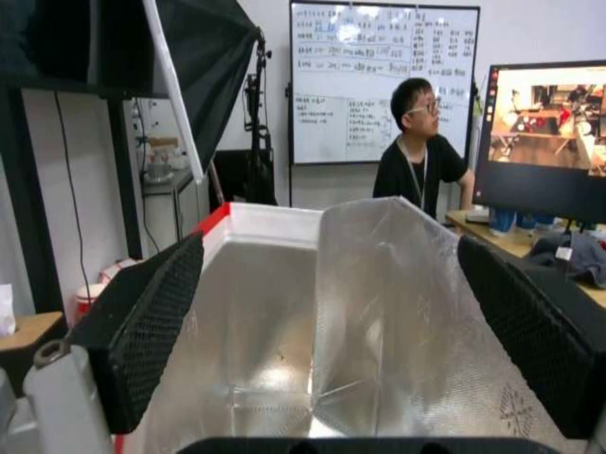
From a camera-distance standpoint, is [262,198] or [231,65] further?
[262,198]

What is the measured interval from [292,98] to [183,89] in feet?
4.696

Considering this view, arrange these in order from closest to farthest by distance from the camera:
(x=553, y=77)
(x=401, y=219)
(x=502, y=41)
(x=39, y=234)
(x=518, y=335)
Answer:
(x=518, y=335) → (x=401, y=219) → (x=39, y=234) → (x=553, y=77) → (x=502, y=41)

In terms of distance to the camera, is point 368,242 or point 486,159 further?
point 486,159

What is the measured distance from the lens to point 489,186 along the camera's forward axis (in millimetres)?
1076

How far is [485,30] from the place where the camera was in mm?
2462

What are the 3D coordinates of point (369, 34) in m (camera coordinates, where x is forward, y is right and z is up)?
(2.362, 0.513, 1.123)

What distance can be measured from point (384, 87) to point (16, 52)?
7.619 ft

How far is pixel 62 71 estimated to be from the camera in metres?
0.697

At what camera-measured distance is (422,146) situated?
174.1 centimetres

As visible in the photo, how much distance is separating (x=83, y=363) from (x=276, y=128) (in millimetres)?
2523

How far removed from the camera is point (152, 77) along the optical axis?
3.839 feet

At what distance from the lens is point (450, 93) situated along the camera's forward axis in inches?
100.45

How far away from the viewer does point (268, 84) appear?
8.000ft

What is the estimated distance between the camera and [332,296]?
0.337m

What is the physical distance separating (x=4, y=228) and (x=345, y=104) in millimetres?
2161

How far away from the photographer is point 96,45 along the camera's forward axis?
32.11 inches

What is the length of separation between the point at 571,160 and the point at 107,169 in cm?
157.0

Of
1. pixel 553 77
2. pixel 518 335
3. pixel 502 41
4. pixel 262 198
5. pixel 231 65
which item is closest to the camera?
pixel 518 335

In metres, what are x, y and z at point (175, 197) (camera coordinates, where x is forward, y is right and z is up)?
(1.663, -0.702, 0.119)

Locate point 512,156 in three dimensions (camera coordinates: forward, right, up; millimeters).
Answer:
(1019, 708, 179)

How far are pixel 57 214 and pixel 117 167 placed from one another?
15.18 inches

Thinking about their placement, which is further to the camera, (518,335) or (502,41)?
(502,41)
